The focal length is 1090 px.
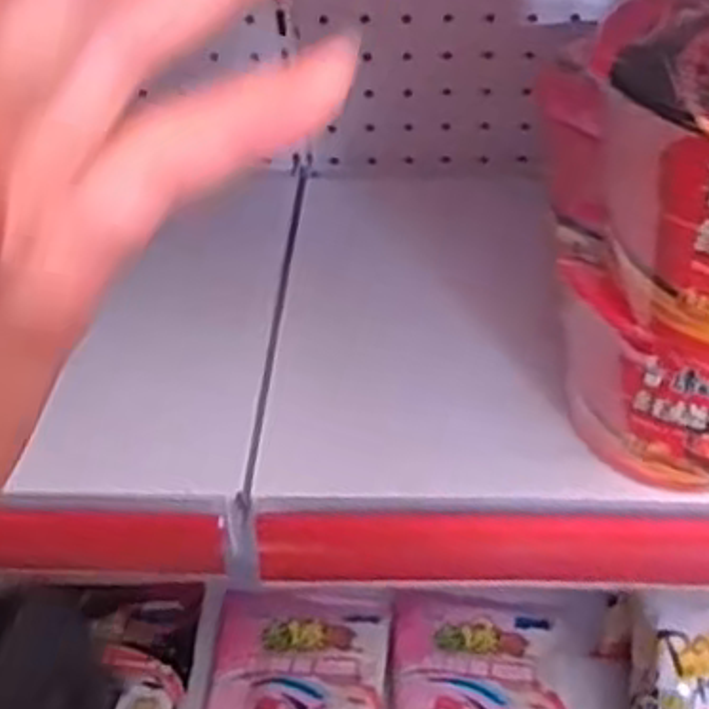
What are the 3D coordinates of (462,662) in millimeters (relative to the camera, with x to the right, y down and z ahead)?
(80, 226, 788)

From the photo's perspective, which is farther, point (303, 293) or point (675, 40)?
point (303, 293)

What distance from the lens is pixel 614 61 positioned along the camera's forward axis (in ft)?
1.24

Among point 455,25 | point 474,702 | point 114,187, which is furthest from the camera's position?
point 474,702

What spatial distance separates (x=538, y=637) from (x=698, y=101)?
0.54 metres

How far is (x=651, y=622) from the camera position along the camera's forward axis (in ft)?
2.32

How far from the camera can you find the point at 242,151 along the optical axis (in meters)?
0.19

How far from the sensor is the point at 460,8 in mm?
639

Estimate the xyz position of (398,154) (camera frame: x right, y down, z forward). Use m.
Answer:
(0.029, -0.131, 0.714)

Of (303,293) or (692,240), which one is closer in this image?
(692,240)

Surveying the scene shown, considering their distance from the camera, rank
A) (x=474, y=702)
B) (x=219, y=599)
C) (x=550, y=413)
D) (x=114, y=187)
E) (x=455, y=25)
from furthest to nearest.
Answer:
1. (x=219, y=599)
2. (x=474, y=702)
3. (x=455, y=25)
4. (x=550, y=413)
5. (x=114, y=187)

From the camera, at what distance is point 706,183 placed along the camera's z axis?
0.36 m

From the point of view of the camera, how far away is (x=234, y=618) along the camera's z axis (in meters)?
0.83

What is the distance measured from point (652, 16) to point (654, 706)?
1.540 ft

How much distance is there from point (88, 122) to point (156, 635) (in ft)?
2.31

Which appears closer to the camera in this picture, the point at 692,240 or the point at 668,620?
the point at 692,240

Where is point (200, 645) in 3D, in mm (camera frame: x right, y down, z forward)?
(-116, 219, 820)

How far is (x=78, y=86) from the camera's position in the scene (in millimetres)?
177

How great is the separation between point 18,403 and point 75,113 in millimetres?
51

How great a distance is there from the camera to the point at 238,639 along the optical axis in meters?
0.82

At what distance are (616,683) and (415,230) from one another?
0.35 meters

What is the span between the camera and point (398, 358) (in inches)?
23.64

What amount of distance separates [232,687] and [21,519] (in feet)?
1.04
